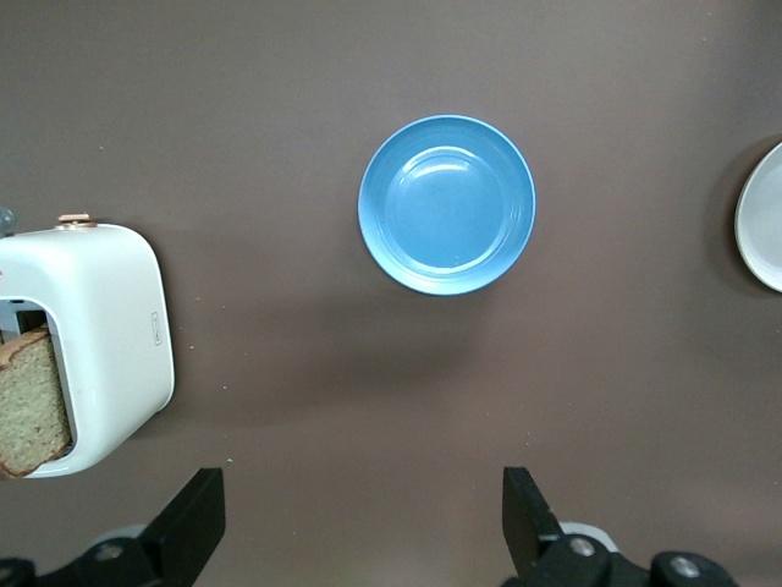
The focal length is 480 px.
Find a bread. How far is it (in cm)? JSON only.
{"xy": [33, 418], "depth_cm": 39.9}
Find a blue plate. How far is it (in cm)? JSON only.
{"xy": [446, 195], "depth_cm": 54.2}
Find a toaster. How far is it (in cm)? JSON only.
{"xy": [82, 275], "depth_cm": 41.8}
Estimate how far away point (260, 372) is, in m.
0.590
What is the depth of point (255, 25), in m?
0.508
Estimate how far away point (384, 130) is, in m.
0.534
